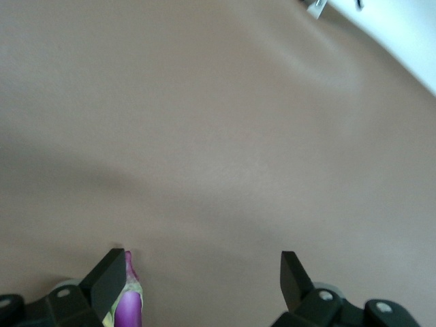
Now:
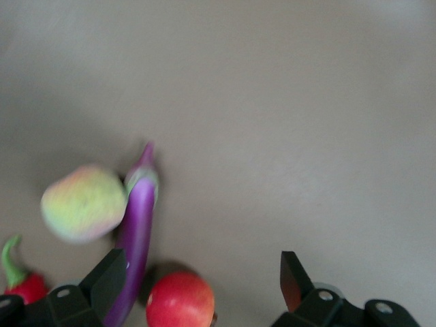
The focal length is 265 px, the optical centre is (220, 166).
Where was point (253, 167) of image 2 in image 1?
[233, 239]
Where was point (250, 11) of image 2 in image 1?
[209, 94]
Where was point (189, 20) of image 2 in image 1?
[150, 112]
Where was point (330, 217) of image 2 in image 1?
[309, 265]
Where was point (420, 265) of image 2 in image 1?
[388, 284]
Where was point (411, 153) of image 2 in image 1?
[368, 192]
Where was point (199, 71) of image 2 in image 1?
[168, 161]
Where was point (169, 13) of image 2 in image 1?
[129, 110]
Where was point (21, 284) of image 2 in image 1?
out of view
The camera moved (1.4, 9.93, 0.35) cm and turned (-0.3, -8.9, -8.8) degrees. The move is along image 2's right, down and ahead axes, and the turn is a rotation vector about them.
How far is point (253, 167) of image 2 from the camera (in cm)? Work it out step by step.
Same point in image 1: (233, 239)
Lens distortion: small
Without the rotation = (233, 239) rotated by (0.3, 8.9, 8.8) degrees = (263, 243)
Disparity in y = 243 - 167 = 76 px
Pixels from centre = 243 - 166 = 77 px
Depth = (focal length * move down - pixels from centre * move ahead) / disparity = (265 * 9.93 - 77 * 0.35) / 76 = (2631.45 - 26.95) / 76 = 2604.5 / 76 = 34.3 cm
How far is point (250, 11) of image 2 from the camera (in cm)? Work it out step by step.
Same point in image 1: (209, 94)
Lens distortion: small
Without the rotation = (209, 94) rotated by (0.3, 8.9, 8.8) degrees = (262, 94)
Disparity in y = 94 - 11 = 83 px
Pixels from centre = 94 - 166 = -72 px
Depth = (focal length * move down - pixels from centre * move ahead) / disparity = (265 * 9.93 - (-72) * 0.35) / 83 = (2631.45 - (-25.2)) / 83 = 2656.65 / 83 = 32.0 cm
